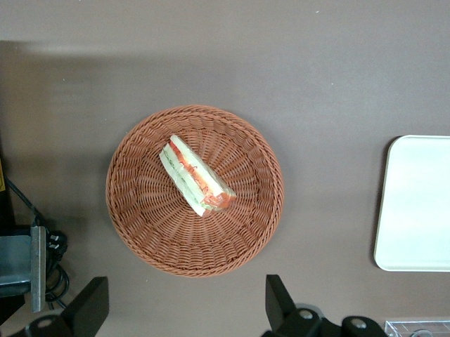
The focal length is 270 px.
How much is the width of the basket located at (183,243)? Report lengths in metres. ~0.289 m
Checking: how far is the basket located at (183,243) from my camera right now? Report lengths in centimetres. ~50.8 cm
